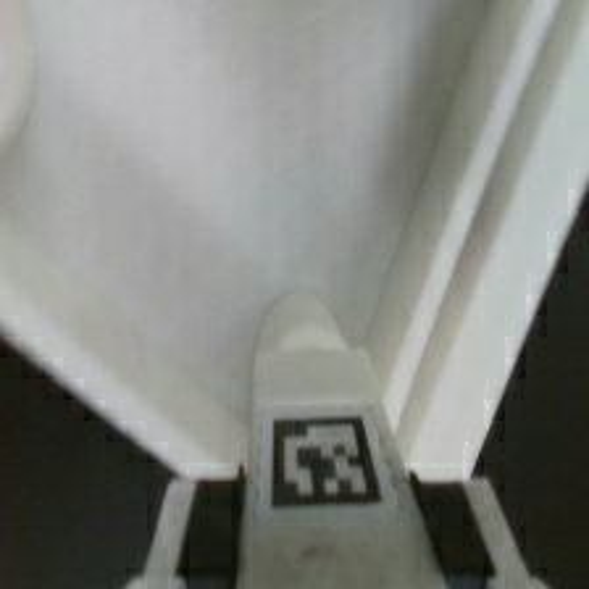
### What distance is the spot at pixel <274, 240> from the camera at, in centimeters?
about 14.5 cm

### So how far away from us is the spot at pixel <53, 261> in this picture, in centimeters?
about 13.5 cm

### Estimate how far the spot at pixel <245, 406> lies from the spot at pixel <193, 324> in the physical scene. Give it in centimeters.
about 2.5 cm

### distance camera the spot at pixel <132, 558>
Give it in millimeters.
about 151 mm

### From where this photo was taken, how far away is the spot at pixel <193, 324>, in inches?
about 5.7 in

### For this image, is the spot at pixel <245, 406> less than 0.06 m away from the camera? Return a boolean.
false

